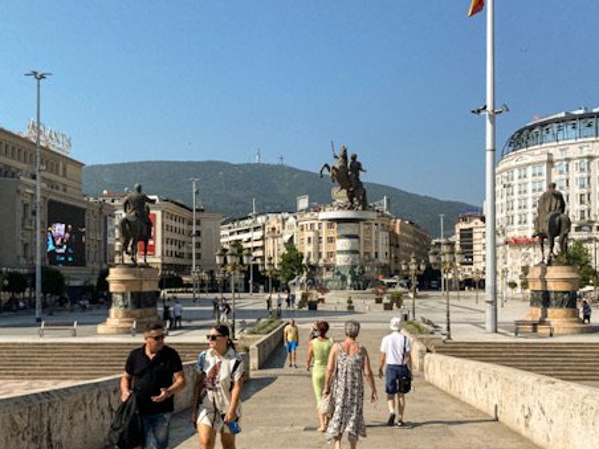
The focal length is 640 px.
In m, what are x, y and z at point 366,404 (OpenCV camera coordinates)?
(1.45, 3.90, 13.62)

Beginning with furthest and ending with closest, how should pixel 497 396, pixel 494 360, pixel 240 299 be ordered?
pixel 240 299 > pixel 494 360 > pixel 497 396

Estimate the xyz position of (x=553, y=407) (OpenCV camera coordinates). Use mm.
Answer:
(3359, 2421, 8210)

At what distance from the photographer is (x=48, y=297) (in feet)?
213

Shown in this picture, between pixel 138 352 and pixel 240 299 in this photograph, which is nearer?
pixel 138 352

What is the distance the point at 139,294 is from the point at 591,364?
20785 mm

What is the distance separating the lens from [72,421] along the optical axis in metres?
8.51

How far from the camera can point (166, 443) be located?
6.45m

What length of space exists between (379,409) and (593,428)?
5999 millimetres

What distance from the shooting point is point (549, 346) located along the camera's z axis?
2307cm

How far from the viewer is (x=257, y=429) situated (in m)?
10.4

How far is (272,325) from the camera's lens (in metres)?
30.7

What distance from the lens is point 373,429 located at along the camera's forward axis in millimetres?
10225

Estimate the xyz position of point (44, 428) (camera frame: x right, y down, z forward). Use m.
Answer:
(-3.10, 2.49, 7.83)

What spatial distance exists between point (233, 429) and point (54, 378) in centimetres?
1813

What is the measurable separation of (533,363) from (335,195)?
48076mm

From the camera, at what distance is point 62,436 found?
8.24m

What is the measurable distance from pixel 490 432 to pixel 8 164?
79.8 meters

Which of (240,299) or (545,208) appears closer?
(545,208)

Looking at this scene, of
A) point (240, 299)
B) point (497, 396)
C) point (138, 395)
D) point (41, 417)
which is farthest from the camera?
point (240, 299)

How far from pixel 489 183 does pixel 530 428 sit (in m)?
20.3

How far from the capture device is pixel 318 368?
9.85 metres
